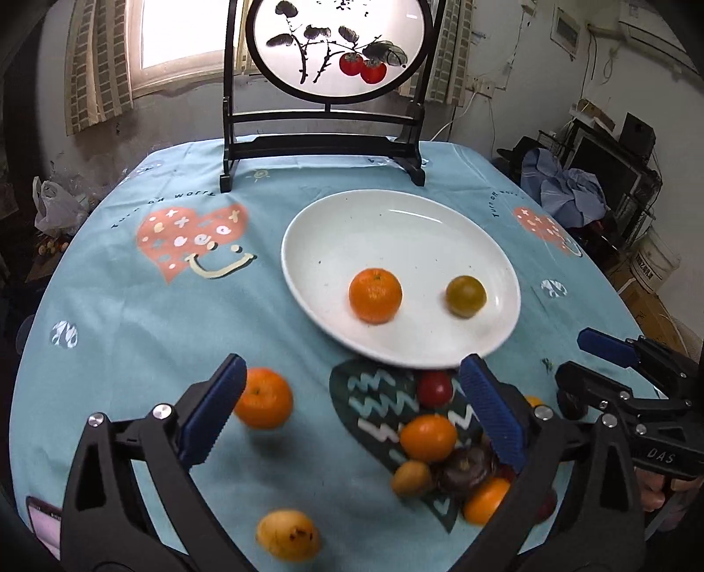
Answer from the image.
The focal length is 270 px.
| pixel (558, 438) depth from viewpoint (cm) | 4.9 |
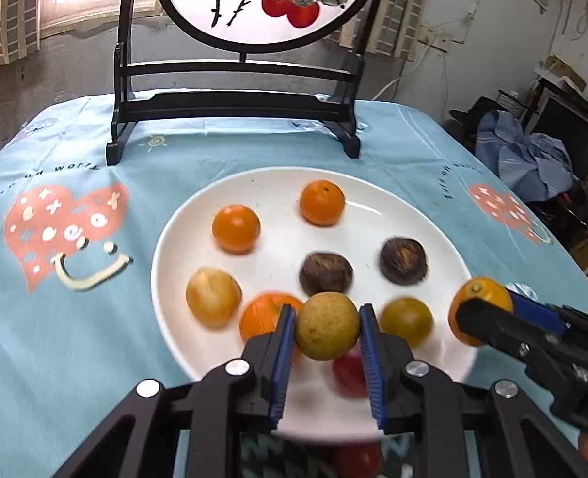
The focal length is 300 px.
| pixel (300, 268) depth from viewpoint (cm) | 22.7 |
